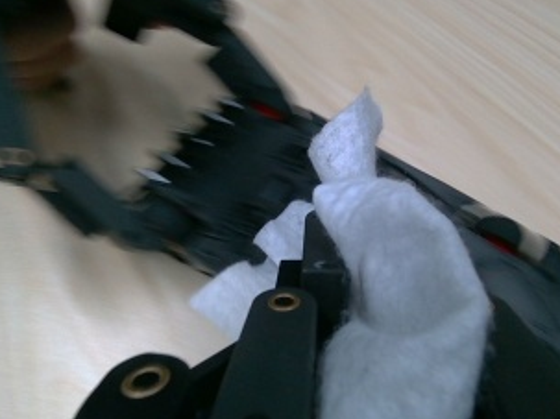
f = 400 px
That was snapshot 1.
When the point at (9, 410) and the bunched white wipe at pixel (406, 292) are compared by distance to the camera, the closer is the bunched white wipe at pixel (406, 292).
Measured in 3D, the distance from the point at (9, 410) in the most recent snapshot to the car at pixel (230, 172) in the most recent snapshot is 10 cm.
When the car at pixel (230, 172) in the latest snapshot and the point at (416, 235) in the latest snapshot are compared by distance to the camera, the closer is the point at (416, 235) in the latest snapshot.
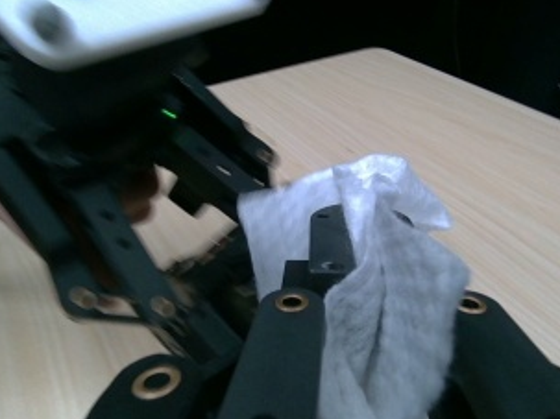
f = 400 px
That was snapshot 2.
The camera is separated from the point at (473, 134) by 43 cm.
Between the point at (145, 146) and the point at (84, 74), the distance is 4 cm.
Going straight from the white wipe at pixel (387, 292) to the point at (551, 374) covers 3 cm.
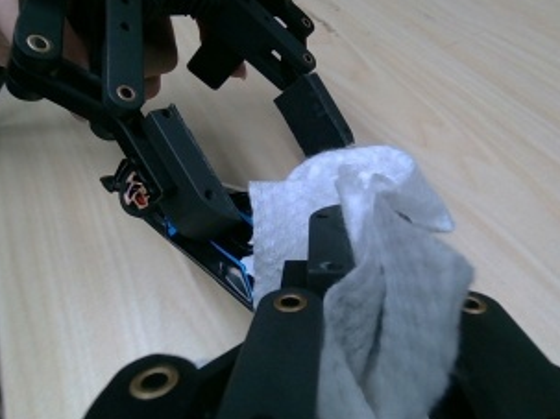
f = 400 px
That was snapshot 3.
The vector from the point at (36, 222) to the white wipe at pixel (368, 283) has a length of 21 cm.
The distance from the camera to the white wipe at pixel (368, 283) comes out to 8 cm.
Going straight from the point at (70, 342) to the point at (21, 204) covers 10 cm.
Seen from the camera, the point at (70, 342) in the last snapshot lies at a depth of 18 cm.
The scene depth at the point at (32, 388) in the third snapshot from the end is 13 cm.
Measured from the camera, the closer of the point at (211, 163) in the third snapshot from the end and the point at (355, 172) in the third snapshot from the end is the point at (355, 172) in the third snapshot from the end.
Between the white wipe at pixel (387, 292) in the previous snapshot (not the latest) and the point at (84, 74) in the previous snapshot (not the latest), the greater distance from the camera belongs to the point at (84, 74) in the previous snapshot (not the latest).
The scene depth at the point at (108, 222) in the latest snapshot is 22 cm.
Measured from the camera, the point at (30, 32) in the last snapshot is 11 cm away.
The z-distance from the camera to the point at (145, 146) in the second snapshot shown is 15 cm.
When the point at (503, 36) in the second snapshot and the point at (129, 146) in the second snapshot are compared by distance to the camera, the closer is the point at (129, 146) in the second snapshot.
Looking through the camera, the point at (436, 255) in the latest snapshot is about 7 cm away.
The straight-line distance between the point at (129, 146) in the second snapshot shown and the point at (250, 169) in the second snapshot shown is 5 cm.
